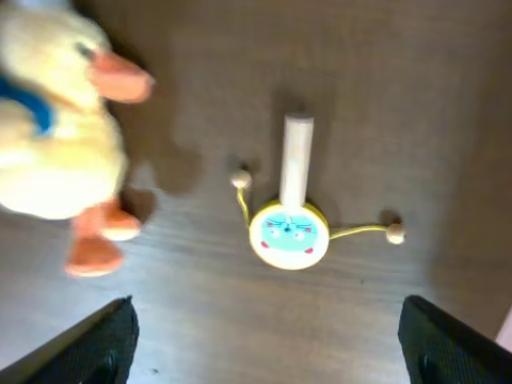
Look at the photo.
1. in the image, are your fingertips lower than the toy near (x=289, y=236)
Yes.
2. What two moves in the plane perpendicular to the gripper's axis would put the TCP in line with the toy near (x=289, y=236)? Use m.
Move the gripper 0.012 m to the right and 0.047 m down.
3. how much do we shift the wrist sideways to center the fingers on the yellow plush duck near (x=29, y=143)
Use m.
Just about 0.110 m to the left.
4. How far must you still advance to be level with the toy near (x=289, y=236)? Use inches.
4.4 in along the approach axis.
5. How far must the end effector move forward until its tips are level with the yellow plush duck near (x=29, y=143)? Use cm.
I'd say 8.0 cm.
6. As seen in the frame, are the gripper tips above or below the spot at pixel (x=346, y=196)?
The gripper tips appear below the spot at pixel (x=346, y=196) in the frame.
